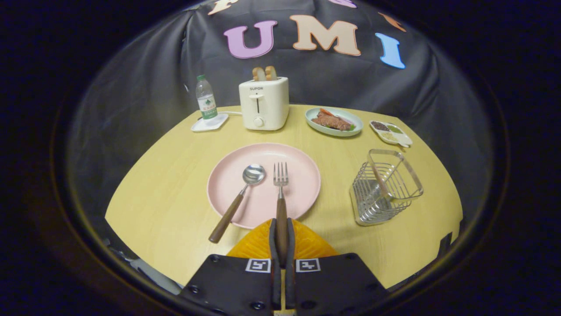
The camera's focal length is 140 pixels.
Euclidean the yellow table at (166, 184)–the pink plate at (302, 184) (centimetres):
32.3
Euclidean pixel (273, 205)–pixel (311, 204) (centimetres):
6.5
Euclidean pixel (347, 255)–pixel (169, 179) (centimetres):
39.1
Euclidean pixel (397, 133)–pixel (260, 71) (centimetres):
56.1
